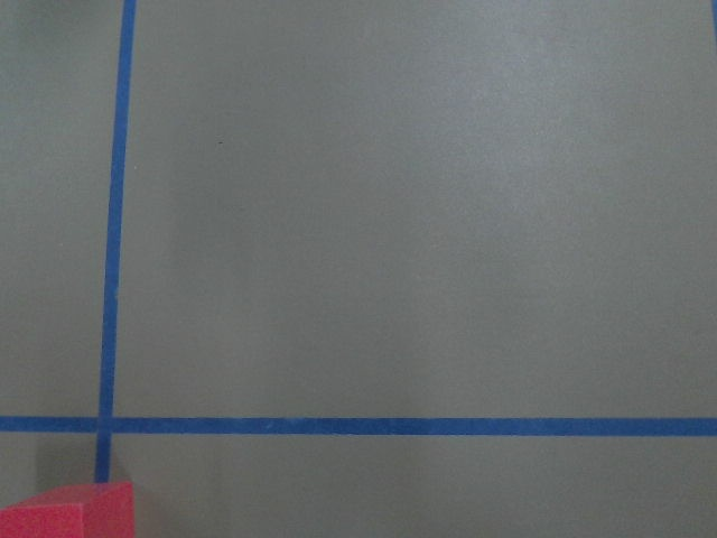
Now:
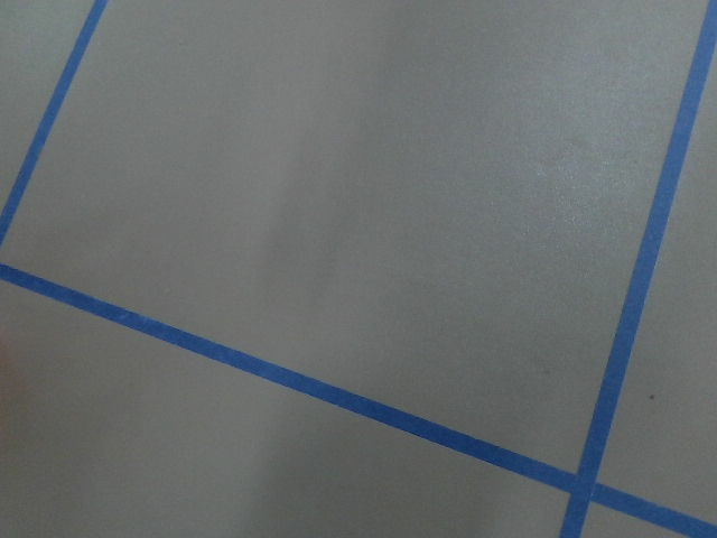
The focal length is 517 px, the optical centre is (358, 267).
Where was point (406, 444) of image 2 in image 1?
[596, 447]
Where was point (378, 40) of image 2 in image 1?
[412, 78]
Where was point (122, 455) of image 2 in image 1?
out of view
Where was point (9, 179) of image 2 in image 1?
[95, 332]
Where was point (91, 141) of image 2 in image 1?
[166, 267]
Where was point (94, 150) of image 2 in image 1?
[173, 274]
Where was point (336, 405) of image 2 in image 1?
[515, 434]
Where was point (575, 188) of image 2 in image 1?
[654, 154]
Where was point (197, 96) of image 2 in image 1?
[257, 188]
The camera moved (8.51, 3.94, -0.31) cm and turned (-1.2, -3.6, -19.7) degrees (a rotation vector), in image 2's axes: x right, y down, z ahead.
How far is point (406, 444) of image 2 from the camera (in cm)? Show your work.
In image 1: (596, 447)
Lens distortion: small
Corrected for the turn = (596, 447) rotated by (1.2, 3.6, 19.7) degrees = (558, 516)
Disparity in x = 558 - 406 = 152 px
Pixels from centre = 558 - 358 = 200 px
Depth = (focal length * move right - pixels from centre * move ahead) / disparity = (517 * 8.51 - 200 * (-0.31)) / 152 = (4399.67 - (-62)) / 152 = 4461.67 / 152 = 29.4 cm
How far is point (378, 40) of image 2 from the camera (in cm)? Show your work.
In image 1: (412, 78)
Lens distortion: small
Corrected for the turn = (412, 78) rotated by (1.2, 3.6, 19.7) degrees = (509, 99)
Disparity in x = 509 - 378 = 131 px
Pixels from centre = 509 - 358 = 151 px
Depth = (focal length * move right - pixels from centre * move ahead) / disparity = (517 * 8.51 - 151 * (-0.31)) / 131 = (4399.67 - (-46.81)) / 131 = 4446.48 / 131 = 33.9 cm
